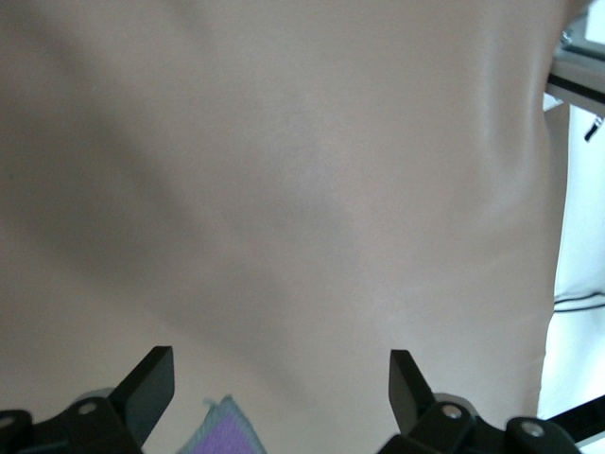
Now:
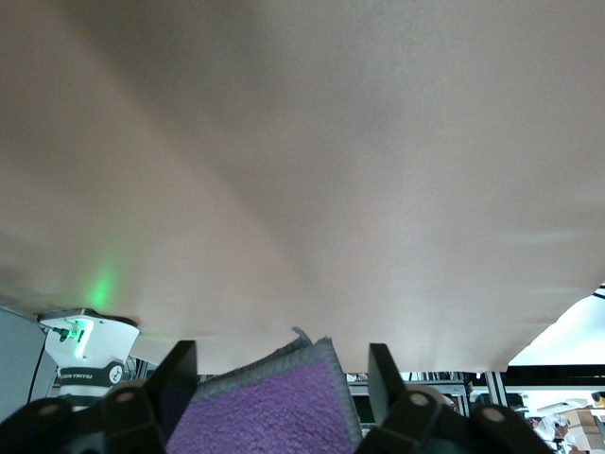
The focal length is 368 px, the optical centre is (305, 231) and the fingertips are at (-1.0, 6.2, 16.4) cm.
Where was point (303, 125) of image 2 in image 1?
[231, 242]
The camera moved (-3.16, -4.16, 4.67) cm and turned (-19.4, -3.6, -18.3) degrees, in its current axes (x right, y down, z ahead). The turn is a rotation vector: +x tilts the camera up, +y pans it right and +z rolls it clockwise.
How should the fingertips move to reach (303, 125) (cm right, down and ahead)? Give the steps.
Same point in image 1: (231, 242)
Lens distortion: small
With the camera's turn undone = (231, 242) rotated by (19.4, 3.6, 18.3) degrees = (272, 94)
Shift in x = 272 - 303 = -31 px
Pixels from centre = 272 - 305 = -33 px
Depth = (focal length * move right - pixels from centre * move ahead) / shift = (368 * (-3.16) - (-33) * 4.67) / (-31) = (-1162.88 - (-154.11)) / (-31) = -1008.77 / (-31) = 32.5 cm
Right of the camera = (x - centre x) * depth / focal length = (303 - 305) * 32.5 / 368 = -0.2 cm
Down from the camera = (y - centre y) * depth / focal length = (125 - 231) * 32.5 / 368 = -9.4 cm
From the fingertips = (right, down, depth) - fingertips = (-0.2, -9.4, 32.5) - (-1.0, 6.2, 16.4) = (0.8, -15.6, 16.1) cm
Would closing now pinch that exact spot? no
